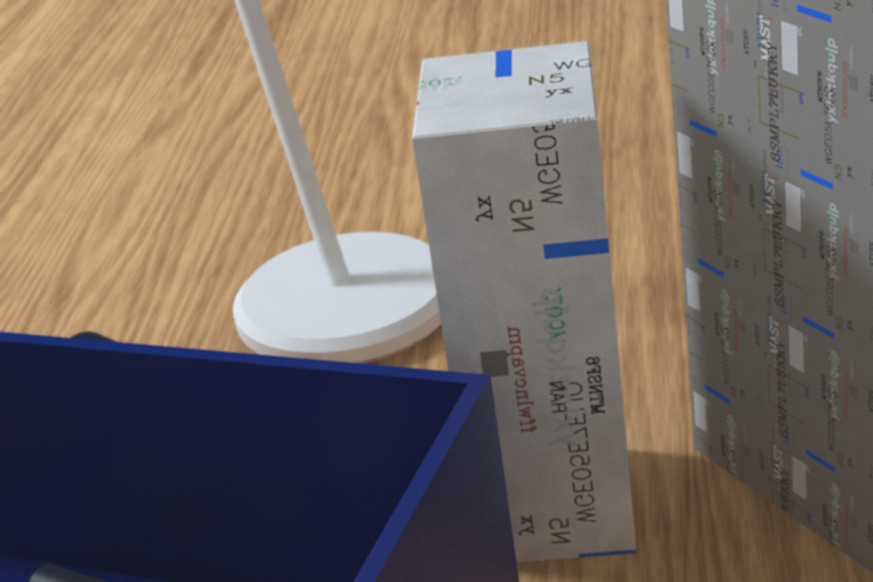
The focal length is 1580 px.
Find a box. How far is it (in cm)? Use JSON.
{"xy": [530, 283], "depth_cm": 58.4}
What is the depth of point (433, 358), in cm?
79.6
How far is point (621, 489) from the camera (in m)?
0.63
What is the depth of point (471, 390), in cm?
55.2
